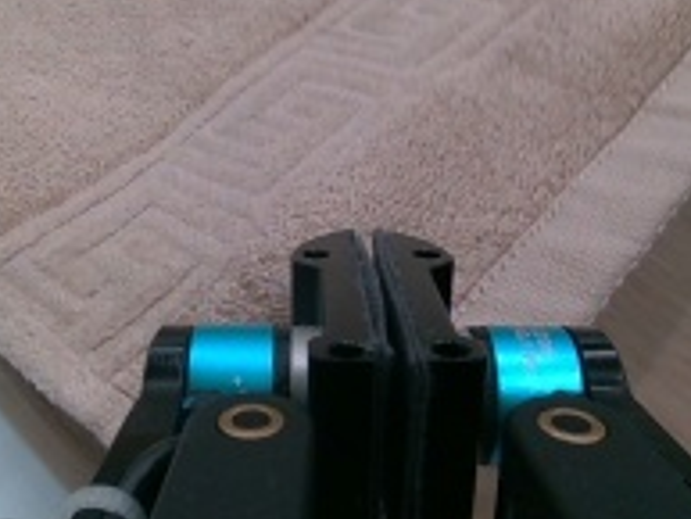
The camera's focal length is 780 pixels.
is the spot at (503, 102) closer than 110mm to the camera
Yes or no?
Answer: No
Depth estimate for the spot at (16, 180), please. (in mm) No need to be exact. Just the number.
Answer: 179
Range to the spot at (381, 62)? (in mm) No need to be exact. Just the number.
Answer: 203
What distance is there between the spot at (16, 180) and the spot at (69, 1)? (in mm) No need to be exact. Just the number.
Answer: 66
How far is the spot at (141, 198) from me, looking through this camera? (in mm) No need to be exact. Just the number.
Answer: 178
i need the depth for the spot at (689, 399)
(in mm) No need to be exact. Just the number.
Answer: 172
